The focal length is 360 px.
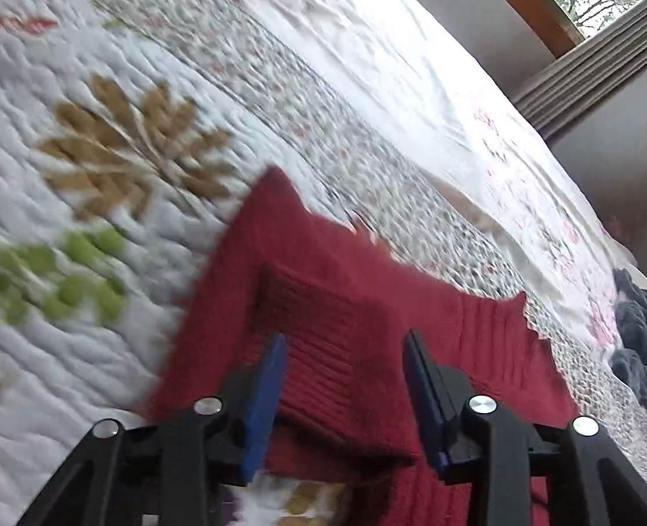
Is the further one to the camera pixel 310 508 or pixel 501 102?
pixel 501 102

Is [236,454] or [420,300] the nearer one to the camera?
[236,454]

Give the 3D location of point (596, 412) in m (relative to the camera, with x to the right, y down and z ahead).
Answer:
(0.481, 0.277, 0.457)

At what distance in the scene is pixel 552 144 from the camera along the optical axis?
1.419 m

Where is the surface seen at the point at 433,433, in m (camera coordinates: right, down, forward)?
(0.026, 0.041, 0.076)

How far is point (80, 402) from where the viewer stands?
128 mm

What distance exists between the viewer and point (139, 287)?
0.171 m

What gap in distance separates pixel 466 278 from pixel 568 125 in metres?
1.512

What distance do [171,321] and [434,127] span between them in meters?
0.561

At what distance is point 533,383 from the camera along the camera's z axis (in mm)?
378

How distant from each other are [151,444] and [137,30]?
34.1cm

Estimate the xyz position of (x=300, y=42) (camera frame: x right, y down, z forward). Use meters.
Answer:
(-0.036, -0.308, 0.434)

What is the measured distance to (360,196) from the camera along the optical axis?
0.332 meters

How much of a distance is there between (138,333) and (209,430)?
0.363 ft

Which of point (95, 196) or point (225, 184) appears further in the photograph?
point (225, 184)

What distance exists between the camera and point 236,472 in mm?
65

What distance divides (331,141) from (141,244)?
229 mm

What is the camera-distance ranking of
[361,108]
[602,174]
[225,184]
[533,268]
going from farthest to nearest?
[602,174] → [533,268] → [361,108] → [225,184]

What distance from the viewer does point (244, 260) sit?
189 mm

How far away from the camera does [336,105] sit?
38.9 centimetres

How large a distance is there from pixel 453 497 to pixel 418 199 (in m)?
0.327

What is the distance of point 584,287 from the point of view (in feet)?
2.263

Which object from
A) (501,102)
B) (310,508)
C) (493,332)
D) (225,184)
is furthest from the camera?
(501,102)
